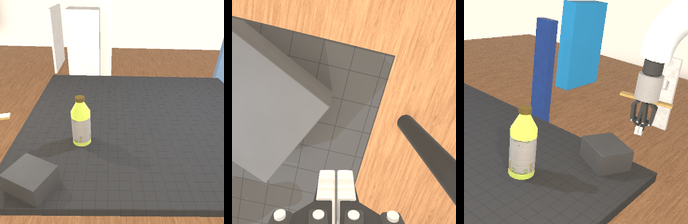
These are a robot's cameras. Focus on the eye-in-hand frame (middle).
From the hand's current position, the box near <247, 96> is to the left.
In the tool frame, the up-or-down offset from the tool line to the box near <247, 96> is 36 millimeters up.
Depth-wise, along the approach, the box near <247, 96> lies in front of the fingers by 68 millimeters.
